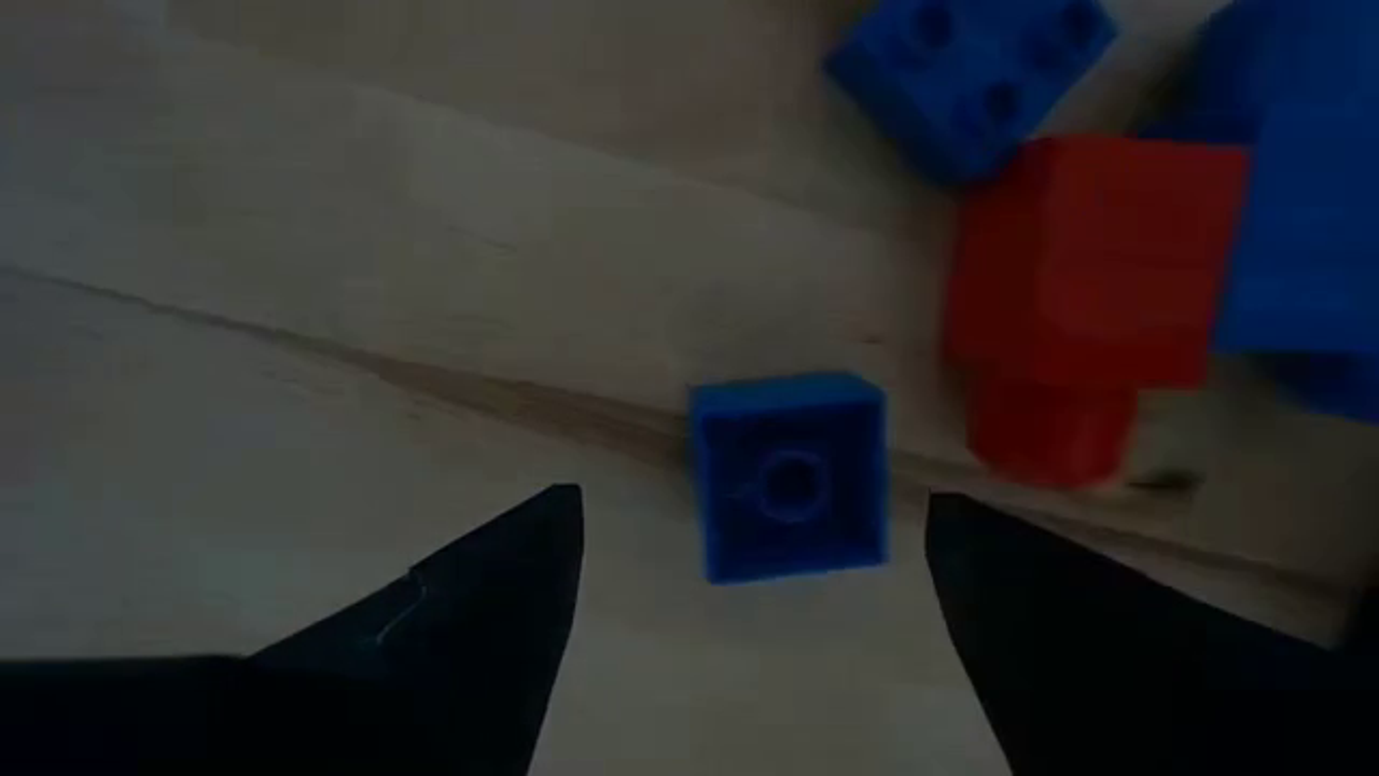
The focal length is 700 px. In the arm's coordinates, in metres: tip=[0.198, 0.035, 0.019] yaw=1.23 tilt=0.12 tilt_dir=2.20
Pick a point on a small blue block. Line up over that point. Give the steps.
Small blue block: pixel (791, 475)
Going straight down, the gripper lands at: (752, 478)
Gap right in the image ≈ 0.008 m
Gap up in the image ≈ 0.000 m
Image right, in the arm's axes = (cos(yaw), sin(yaw)) = (cos(1.23), sin(1.23)) = (0.334, 0.942)
Image up, in the arm's axes = (-sin(yaw), cos(yaw)) = (-0.942, 0.334)
Move = gap right × image right + gap up × image up = 0.008 × (0.334, 0.942) + 0.000 × (-0.942, 0.334) = (0.003, 0.008) m
Target = tip + move = (0.198, 0.035) + (0.003, 0.008) = (0.201, 0.043) m
Distance to move = √(0.003² + 0.008²) = 0.009 m
Lined up to begin with (within 0.02 m)? 0.009 < 0.02, so yes
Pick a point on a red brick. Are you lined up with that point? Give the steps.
Red brick: pixel (1089, 283)
Going straight down, the gripper lands at: (752, 478)
Gap right in the image ≈ 0.052 m
Gap up in the image ≈ 0.035 m
Image right, in the arm's axes = (cos(yaw), sin(yaw)) = (cos(1.23), sin(1.23)) = (0.334, 0.942)
Image up, in the arm's axes = (-sin(yaw), cos(yaw)) = (-0.942, 0.334)
Move = gap right × image right + gap up × image up = 0.052 × (0.334, 0.942) + 0.035 × (-0.942, 0.334) = (-0.016, 0.061) m
Target = tip + move = (0.198, 0.035) + (-0.016, 0.061) = (0.182, 0.096) m
Distance to move = √((-0.016)² + 0.061²) = 0.063 m
Lined up (within 0.02 m)? 0.063 ≥ 0.02, so no
